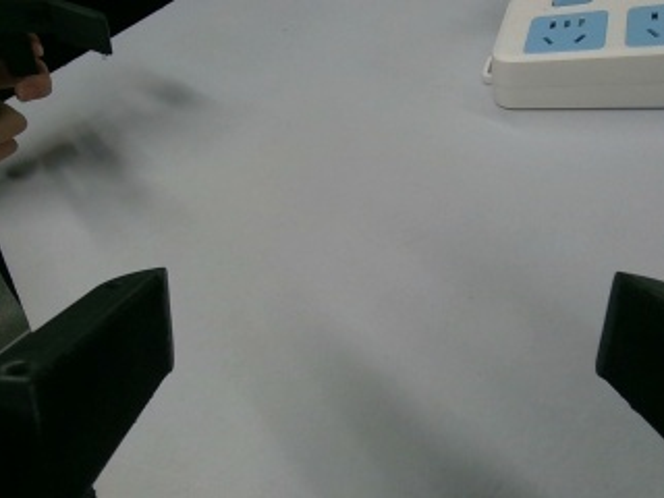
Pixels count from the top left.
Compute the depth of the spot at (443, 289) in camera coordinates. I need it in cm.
I'd estimate 18 centimetres.

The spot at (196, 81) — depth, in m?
Somewhere near 0.37 metres.

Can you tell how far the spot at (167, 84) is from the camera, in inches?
15 inches or so.

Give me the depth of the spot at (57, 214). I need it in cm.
I'd estimate 31 centimetres.

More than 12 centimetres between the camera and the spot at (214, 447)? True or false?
True

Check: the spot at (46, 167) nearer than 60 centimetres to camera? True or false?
True

